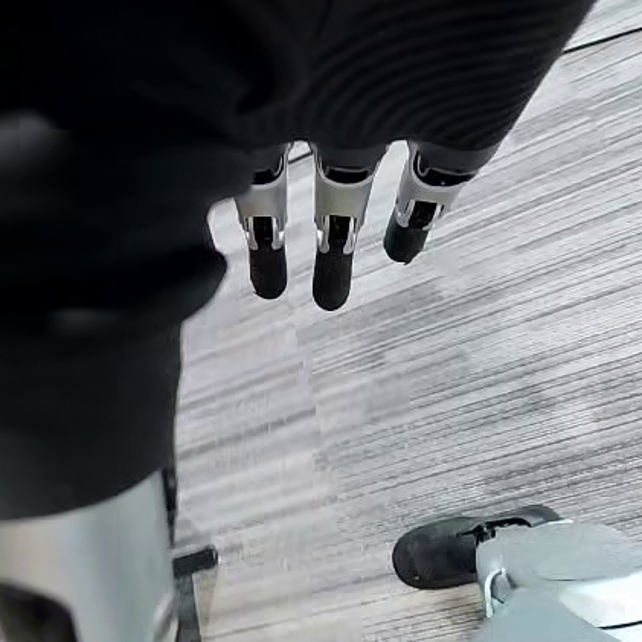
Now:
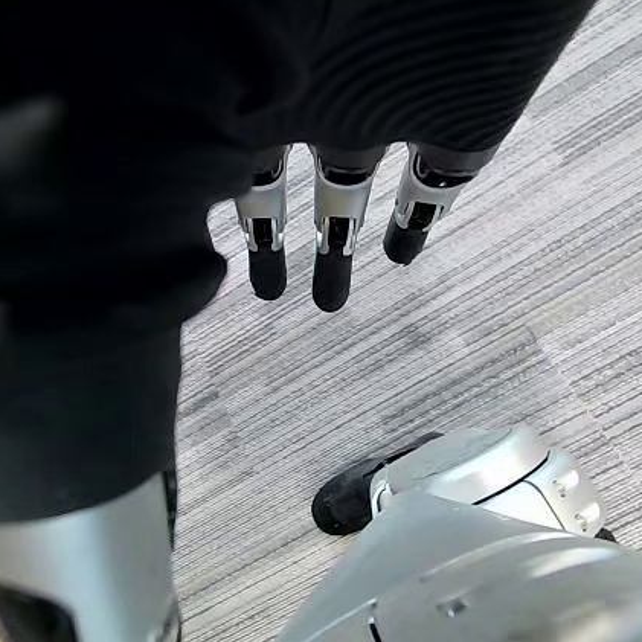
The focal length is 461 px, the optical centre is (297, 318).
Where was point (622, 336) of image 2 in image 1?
out of view
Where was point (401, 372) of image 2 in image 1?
[515, 434]
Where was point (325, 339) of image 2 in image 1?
[436, 380]
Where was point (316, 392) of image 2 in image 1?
[416, 433]
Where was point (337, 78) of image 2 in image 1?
on the gripper
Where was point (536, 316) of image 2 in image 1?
out of view
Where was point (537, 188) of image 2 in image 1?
out of view
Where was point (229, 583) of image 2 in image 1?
[293, 605]
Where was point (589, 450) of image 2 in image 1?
out of view
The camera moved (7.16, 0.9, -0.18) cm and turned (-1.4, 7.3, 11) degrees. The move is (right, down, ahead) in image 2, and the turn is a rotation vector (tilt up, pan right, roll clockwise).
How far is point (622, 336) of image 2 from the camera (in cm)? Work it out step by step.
Match in image 1: out of view, so can't triangulate
Depth by eye: about 49.8 cm
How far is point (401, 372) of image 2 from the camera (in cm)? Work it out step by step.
Match in image 1: (515, 434)
Lens distortion: small
Without the rotation = (515, 434) rotated by (1.4, -7.3, -11) degrees = (462, 381)
Parallax in x = 462 - 401 = 61 px
Pixels from centre = 462 - 297 = 165 px
Depth = (focal length * move right - pixels from centre * move ahead) / parallax = (461 * 7.16 - 165 * (-0.18)) / 61 = (3300.76 - (-29.7)) / 61 = 3330.46 / 61 = 54.6 cm
